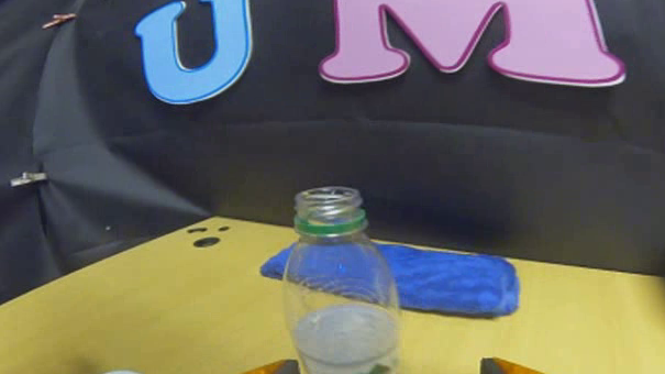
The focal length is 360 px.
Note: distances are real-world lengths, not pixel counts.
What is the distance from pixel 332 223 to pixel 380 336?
0.239 ft

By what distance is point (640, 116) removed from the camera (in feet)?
1.010

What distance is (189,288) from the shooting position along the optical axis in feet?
1.443

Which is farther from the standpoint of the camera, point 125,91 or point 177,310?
point 125,91

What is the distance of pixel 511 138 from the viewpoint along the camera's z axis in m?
0.411

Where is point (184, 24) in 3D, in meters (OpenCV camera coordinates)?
(-0.285, -0.350, 0.546)

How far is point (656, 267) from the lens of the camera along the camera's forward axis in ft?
1.131

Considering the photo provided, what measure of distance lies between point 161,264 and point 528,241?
0.593 m

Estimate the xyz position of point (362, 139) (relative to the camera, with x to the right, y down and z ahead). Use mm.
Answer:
(42, -81, 516)

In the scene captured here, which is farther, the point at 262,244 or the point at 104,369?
the point at 262,244

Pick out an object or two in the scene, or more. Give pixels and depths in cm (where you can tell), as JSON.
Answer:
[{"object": "water bottle", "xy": [344, 320]}, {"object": "table", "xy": [629, 354], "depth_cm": 20.1}, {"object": "blue towel", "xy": [442, 278], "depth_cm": 38.2}]

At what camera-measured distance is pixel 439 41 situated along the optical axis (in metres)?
0.405

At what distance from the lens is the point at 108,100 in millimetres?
617

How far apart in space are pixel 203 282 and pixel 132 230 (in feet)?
1.454

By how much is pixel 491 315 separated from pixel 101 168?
0.835 metres

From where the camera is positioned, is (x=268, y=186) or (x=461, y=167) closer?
(x=461, y=167)

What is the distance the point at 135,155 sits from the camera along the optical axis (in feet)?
2.219

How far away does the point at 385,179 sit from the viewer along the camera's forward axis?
20.72 inches
